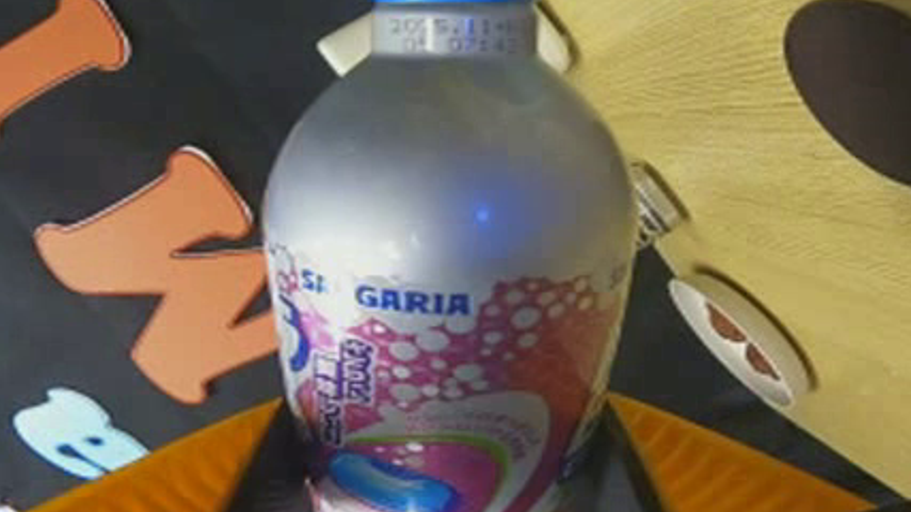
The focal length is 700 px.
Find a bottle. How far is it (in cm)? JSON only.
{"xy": [449, 308], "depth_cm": 9.4}
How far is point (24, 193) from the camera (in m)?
0.681
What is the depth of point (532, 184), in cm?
9.5
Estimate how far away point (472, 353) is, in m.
0.097
